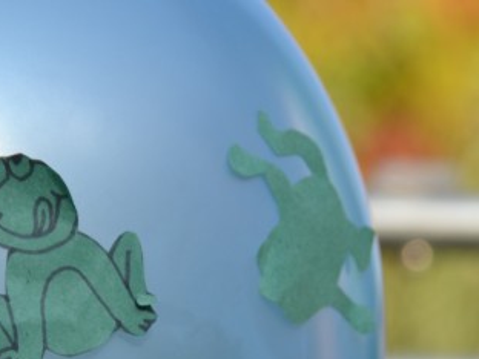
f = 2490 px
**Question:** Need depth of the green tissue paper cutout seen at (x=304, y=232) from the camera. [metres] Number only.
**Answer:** 0.792

